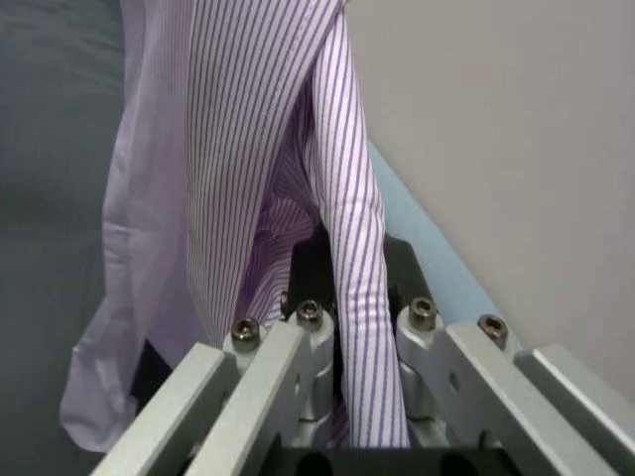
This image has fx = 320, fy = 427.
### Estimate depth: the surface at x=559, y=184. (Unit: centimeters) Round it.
Roughly 55 cm.

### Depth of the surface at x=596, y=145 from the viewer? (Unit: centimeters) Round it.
Its depth is about 51 cm.

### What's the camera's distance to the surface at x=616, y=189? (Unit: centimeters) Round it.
The camera is 50 cm from the surface at x=616, y=189.

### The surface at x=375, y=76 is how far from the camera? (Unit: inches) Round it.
30 in.

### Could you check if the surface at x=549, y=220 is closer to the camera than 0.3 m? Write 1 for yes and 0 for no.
0

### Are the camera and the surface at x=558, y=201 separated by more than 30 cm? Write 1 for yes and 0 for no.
1

